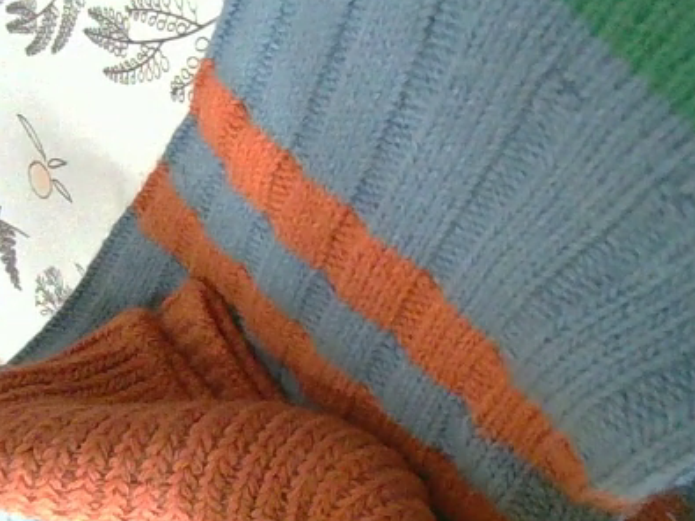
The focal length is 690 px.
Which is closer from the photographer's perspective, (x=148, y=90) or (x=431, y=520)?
(x=431, y=520)

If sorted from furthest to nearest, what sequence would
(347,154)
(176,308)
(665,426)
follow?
(176,308) > (347,154) > (665,426)

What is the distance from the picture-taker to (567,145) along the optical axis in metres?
0.062

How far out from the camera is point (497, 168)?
0.068 meters

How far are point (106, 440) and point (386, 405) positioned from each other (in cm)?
3.5

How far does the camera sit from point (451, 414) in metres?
0.079

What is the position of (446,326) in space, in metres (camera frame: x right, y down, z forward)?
(0.011, 0.007, 0.077)

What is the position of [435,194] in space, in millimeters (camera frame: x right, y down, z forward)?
(10, -7, 74)

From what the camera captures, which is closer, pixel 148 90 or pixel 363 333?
pixel 363 333

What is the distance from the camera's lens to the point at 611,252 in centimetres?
6.1

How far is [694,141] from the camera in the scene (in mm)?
54

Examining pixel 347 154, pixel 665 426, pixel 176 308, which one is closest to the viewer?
pixel 665 426

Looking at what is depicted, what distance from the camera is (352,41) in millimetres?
78

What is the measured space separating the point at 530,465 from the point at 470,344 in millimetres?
15

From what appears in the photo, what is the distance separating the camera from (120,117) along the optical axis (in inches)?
4.91

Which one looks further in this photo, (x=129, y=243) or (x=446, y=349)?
(x=129, y=243)

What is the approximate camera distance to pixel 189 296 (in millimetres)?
106

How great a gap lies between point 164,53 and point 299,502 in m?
0.074

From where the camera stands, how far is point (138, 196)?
4.59 inches

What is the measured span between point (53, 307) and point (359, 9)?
0.111 meters

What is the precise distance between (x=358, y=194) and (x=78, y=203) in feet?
0.262

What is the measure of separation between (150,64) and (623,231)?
0.085m

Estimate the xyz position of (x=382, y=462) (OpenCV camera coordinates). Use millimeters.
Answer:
(4, 24, 80)
